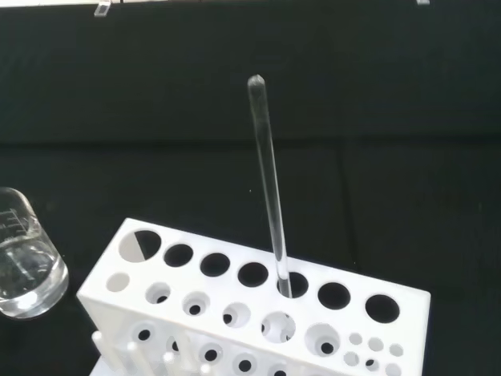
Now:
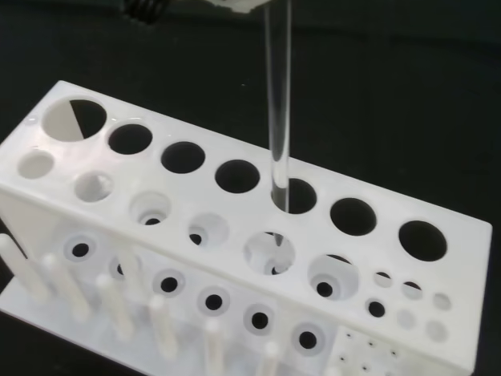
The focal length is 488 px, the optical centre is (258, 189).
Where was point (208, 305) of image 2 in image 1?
[241, 368]
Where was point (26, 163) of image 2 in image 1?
[110, 281]
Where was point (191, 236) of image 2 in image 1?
[224, 317]
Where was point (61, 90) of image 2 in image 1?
[128, 226]
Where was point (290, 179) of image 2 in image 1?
[289, 273]
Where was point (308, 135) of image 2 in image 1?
[305, 225]
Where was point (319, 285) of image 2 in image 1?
[323, 345]
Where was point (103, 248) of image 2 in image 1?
[161, 332]
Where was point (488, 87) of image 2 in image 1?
[444, 171]
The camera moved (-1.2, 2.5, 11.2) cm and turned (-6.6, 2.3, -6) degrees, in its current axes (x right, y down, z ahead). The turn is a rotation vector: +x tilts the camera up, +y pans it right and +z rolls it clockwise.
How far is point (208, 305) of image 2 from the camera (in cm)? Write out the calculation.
Same point in image 1: (241, 368)
Lens distortion: small
Without the rotation = (241, 368) rotated by (6.6, -2.3, 6) degrees = (207, 303)
Disparity in y = 303 − 305 = -2 px, too small to triangulate
Depth ≈ 28.3 cm
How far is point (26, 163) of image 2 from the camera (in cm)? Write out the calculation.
Same point in image 1: (110, 281)
Lens distortion: small
Without the rotation = (110, 281) rotated by (6.6, -2.3, 6) degrees = (85, 208)
Disparity in x = 85 − 26 = 59 px
Pixels from centre = 85 − 258 = -173 px
Depth = (focal length × move right − pixels from centre × move ahead) / disparity = (488 × (-1.2) − (-173) × 11.2) / 59 = (-585.6 − (-1937.6)) / 59 = 1352 / 59 = 22.9 cm
